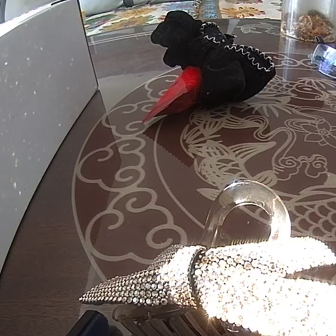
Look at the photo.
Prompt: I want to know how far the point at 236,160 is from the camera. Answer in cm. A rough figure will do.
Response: The depth of the point at 236,160 is 17 cm.

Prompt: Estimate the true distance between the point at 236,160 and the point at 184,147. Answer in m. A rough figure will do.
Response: Measured point to point, the point at 236,160 and the point at 184,147 are 0.04 m apart.

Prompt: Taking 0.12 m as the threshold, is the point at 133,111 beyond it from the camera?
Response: yes

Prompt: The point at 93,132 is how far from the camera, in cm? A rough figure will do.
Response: From where the picture was taken, the point at 93,132 is about 22 cm away.

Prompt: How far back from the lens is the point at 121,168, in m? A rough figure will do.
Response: The point at 121,168 lies at roughly 0.18 m from the camera.

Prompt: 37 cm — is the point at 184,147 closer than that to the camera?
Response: yes

